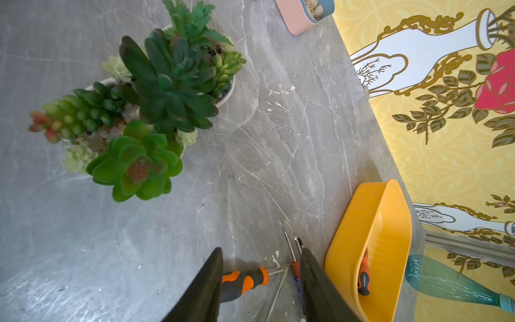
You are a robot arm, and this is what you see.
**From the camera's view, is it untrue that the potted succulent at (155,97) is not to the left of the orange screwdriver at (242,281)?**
yes

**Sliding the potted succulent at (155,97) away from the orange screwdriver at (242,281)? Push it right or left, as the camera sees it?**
left

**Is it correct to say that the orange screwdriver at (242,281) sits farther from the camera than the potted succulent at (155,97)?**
yes

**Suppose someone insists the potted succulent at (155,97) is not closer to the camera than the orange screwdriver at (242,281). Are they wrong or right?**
wrong

